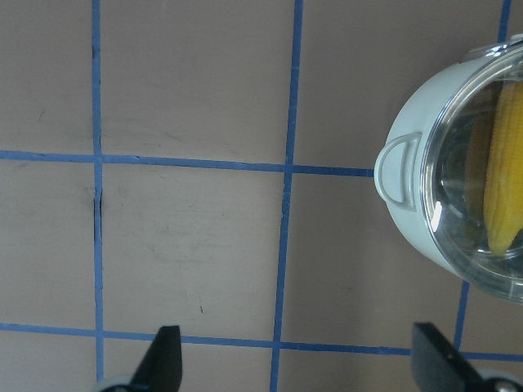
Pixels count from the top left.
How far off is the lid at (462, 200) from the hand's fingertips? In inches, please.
Roughly 13.9 inches.

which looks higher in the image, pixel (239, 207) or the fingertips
Pixel (239, 207).

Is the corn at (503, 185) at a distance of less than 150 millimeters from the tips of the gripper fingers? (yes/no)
No.

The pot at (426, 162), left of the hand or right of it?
Right.

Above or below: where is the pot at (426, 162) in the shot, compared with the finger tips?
Above.

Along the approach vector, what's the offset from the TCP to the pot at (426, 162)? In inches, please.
Roughly 7.1 inches.

